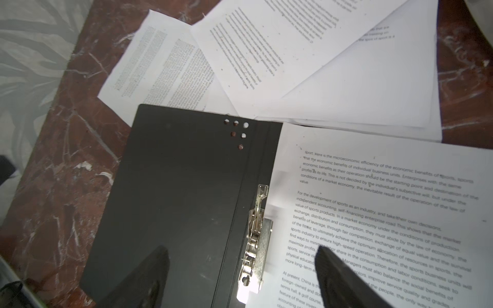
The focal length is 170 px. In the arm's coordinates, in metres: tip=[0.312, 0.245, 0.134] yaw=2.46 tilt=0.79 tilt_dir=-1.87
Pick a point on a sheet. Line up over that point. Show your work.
Sheet: pixel (391, 200)
Spot straight below the gripper: (271, 229)
Gap right in the picture ≈ 0.114 m
Gap up in the picture ≈ 0.027 m
Picture right, in the arm's axes = (cos(yaw), sin(yaw)) = (cos(2.46), sin(2.46)) = (-0.777, 0.630)
Picture up, in the arm's axes = (-sin(yaw), cos(yaw)) = (-0.630, -0.777)
Move = gap right * picture right + gap up * picture up = 0.114 * (-0.777, 0.630) + 0.027 * (-0.630, -0.777) = (-0.106, 0.051) m
Target = tip + move = (0.312, 0.245) + (-0.106, 0.051) = (0.206, 0.296) m
Length of the move = sqrt((-0.106)^2 + 0.051^2) = 0.118 m
Lined up already (within 0.02 m)? 0.118 >= 0.02, so no
